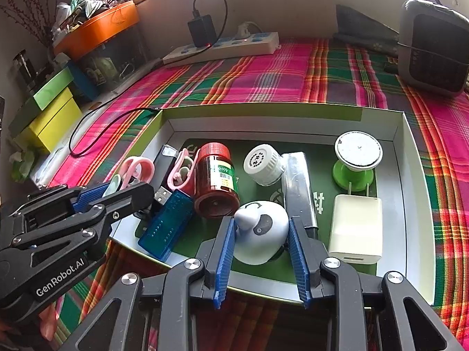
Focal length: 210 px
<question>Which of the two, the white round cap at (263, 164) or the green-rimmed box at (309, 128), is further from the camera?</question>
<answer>the green-rimmed box</answer>
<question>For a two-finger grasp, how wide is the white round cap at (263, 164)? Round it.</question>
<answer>3 cm</answer>
